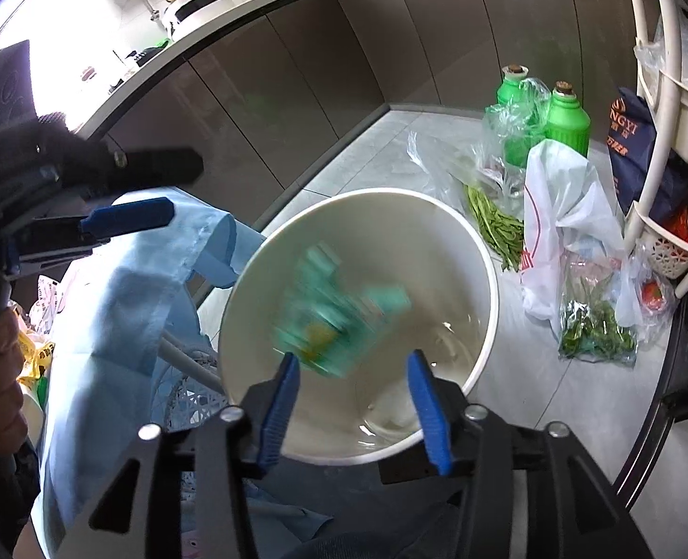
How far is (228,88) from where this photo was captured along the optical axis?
775 mm

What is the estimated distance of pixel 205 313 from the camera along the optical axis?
1.048 meters

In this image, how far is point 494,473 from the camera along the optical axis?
4.9 centimetres

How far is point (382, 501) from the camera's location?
1.676 ft

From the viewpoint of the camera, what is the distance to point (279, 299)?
26.2 centimetres

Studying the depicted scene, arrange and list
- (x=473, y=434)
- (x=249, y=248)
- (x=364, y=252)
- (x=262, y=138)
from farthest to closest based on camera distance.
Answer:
1. (x=262, y=138)
2. (x=249, y=248)
3. (x=364, y=252)
4. (x=473, y=434)

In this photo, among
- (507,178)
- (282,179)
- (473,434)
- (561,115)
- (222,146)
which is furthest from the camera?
(282,179)

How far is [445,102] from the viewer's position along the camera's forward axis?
1016mm

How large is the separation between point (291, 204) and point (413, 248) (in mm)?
979

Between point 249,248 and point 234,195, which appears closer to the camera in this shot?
point 249,248

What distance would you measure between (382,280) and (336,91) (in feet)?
3.645

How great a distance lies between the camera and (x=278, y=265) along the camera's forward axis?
25.3 cm

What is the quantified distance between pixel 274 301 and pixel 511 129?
23.61 inches

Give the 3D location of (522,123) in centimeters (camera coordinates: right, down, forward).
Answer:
(38.1, -34.3, 47.0)

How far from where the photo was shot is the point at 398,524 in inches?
17.30

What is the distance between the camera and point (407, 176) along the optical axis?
0.952 m

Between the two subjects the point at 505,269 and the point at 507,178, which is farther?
the point at 505,269

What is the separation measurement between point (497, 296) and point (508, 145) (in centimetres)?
58.4

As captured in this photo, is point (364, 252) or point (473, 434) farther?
point (364, 252)

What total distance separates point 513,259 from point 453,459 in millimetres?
683

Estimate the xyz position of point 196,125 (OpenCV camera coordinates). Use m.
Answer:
(-0.492, -0.509, 0.770)

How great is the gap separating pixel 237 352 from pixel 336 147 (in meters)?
1.178

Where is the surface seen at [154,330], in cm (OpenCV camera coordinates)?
(-10.8, 2.8, 13.7)
